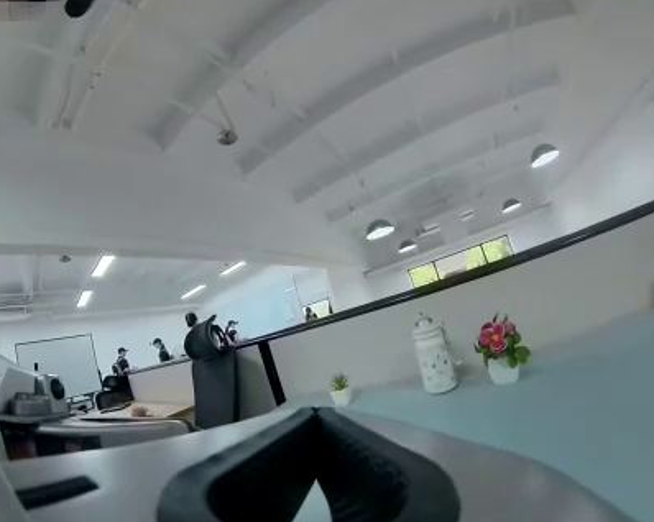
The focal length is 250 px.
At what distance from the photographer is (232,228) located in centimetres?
326.9

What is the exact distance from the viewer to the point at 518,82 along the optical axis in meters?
3.044

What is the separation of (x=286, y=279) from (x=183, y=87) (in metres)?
3.708

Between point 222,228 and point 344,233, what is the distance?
3479mm

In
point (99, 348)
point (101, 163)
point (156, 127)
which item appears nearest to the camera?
point (101, 163)

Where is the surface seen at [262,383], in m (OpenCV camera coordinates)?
(-0.260, 0.488, 0.901)

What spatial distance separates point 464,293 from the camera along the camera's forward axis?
2.046ft

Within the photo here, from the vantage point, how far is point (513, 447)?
243 millimetres

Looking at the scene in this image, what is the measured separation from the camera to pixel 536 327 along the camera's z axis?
0.520 metres

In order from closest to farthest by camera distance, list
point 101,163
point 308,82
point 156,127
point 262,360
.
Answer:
point 262,360 → point 101,163 → point 156,127 → point 308,82

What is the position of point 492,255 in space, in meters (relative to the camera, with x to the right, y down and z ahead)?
(3.602, -0.172, 4.863)

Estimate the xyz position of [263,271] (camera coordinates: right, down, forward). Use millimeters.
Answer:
(-1342, 220, 5142)

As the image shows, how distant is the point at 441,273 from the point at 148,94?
5.874 m

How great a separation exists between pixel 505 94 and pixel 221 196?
485.9 cm

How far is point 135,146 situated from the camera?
2298 millimetres

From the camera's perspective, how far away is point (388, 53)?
102.46 inches

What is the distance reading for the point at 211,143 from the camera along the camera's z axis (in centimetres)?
296.3

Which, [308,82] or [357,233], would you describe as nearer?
[308,82]

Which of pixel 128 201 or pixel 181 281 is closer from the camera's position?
pixel 128 201

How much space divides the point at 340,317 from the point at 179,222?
257.3 cm

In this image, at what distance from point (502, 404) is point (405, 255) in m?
5.422

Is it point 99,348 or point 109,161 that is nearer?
point 109,161

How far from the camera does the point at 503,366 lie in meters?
0.411
